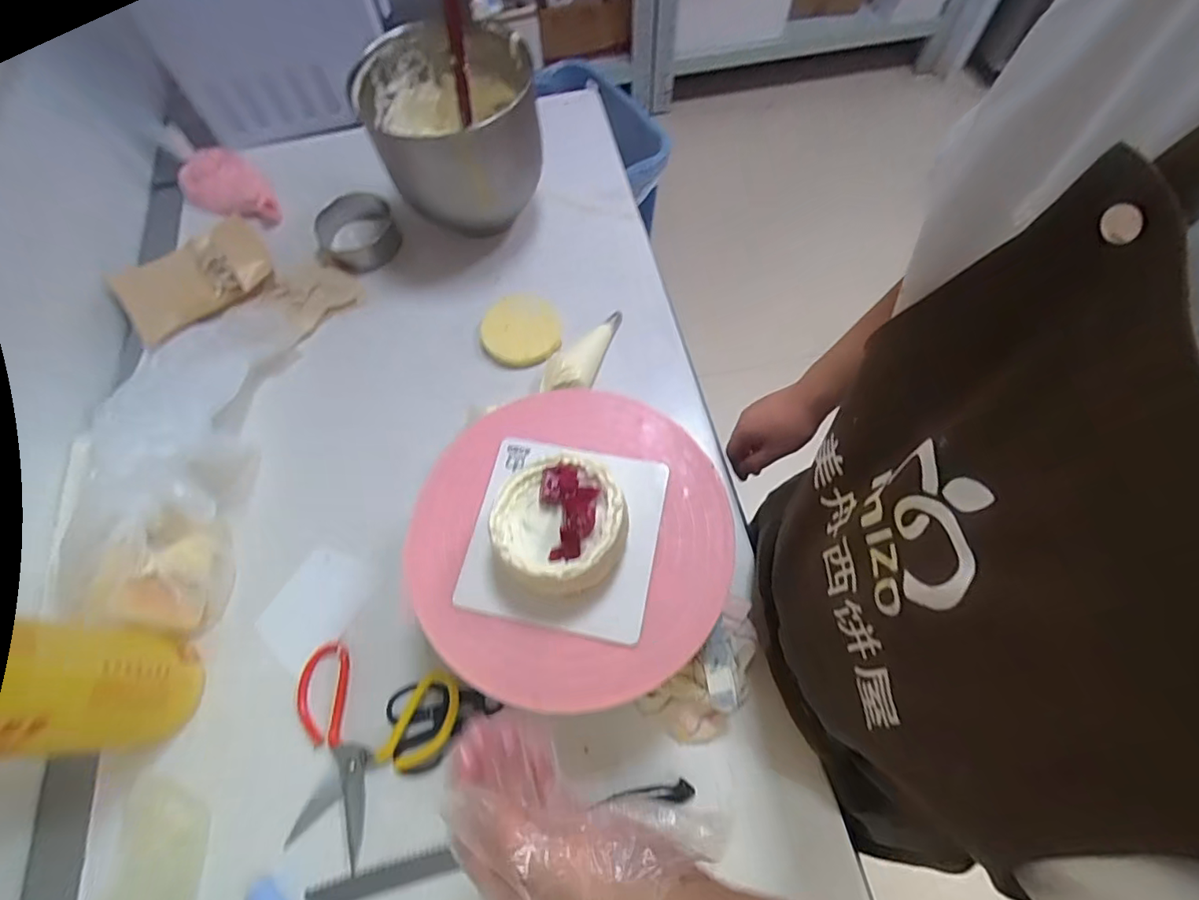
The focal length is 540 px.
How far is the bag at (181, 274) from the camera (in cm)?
77.5
